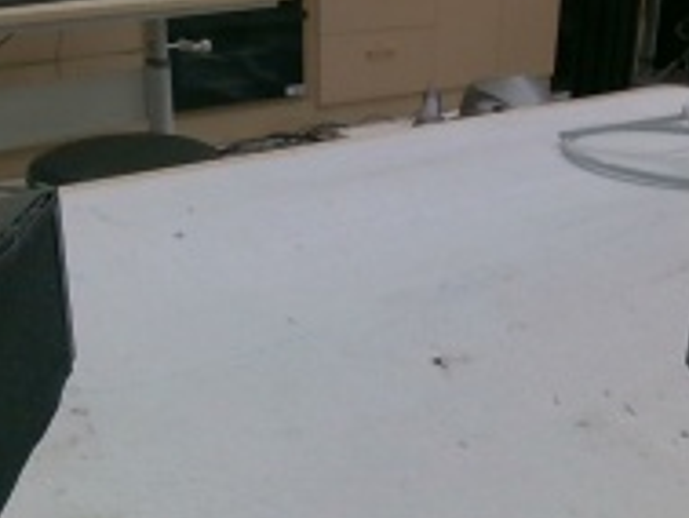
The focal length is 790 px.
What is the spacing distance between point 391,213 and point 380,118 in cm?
224.5

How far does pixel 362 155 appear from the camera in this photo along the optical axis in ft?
1.721

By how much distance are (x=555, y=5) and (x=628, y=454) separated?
9.702 feet

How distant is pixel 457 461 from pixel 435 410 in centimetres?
2.6

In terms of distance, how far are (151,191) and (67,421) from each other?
0.230 m

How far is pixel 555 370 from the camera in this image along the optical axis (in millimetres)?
271

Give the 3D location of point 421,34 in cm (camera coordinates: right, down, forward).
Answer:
(25.3, -74.9, 261.1)

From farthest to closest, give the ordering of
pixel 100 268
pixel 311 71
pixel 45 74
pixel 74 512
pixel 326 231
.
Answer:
pixel 311 71
pixel 45 74
pixel 326 231
pixel 100 268
pixel 74 512

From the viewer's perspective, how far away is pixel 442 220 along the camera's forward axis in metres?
0.412

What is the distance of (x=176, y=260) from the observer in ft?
1.163

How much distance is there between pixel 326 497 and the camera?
207 millimetres

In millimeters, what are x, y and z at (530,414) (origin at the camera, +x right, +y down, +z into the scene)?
(56, 46, 246)

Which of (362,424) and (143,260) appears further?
(143,260)

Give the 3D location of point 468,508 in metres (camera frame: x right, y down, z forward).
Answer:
(0.031, 0.062, 0.205)

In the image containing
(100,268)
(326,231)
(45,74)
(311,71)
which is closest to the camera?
(100,268)

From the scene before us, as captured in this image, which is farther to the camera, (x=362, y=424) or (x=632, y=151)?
(x=632, y=151)

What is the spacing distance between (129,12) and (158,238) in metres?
1.298

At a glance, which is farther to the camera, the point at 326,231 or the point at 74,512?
the point at 326,231

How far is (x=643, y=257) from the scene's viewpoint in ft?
1.227

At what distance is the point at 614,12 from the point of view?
224.0 centimetres

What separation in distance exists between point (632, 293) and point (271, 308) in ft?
0.488

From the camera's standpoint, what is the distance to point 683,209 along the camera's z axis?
433 mm

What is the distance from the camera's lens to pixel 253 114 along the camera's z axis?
2338 mm
